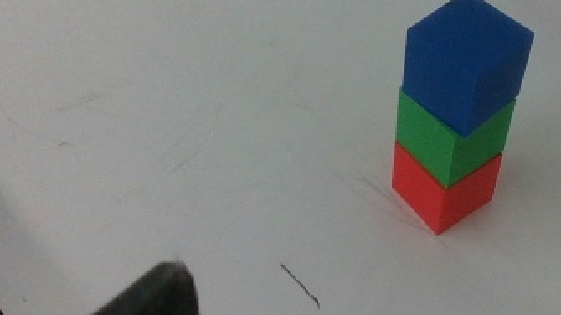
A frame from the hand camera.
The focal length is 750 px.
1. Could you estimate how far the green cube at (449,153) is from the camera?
about 444mm
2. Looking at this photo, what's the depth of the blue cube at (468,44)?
about 410mm
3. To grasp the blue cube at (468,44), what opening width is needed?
about 71mm
